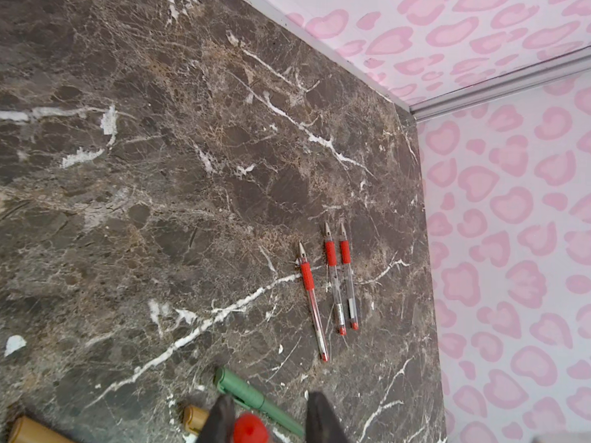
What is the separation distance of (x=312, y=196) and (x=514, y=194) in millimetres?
517

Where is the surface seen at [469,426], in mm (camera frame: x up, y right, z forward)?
(-422, 379, 773)

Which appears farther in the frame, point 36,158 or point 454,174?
point 454,174

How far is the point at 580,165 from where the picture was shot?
0.657m

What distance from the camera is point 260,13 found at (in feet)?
1.235

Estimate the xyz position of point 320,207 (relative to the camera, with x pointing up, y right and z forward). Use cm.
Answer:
(1.6, 3.0, 43.5)

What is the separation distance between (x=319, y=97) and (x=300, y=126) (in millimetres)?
70

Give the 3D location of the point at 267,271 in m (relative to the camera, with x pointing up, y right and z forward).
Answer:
(-0.048, -0.031, 0.344)

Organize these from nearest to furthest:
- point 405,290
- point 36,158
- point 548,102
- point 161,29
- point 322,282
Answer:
point 36,158, point 161,29, point 322,282, point 405,290, point 548,102

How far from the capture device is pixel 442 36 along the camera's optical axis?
1.782ft

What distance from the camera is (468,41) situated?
1.855 ft

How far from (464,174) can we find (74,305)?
2.549 feet

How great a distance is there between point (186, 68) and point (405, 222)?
0.503m

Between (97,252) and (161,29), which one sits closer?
(97,252)

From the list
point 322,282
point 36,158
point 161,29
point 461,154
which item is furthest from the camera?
point 461,154

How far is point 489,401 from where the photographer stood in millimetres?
750

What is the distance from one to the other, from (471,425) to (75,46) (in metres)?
0.934

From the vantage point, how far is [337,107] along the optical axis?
49.6 centimetres

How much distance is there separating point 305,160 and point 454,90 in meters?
0.500

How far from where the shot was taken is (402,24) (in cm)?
49.6

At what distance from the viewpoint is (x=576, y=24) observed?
55.2cm

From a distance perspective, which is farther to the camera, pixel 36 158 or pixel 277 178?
pixel 277 178

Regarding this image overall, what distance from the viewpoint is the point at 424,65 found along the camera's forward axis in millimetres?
627
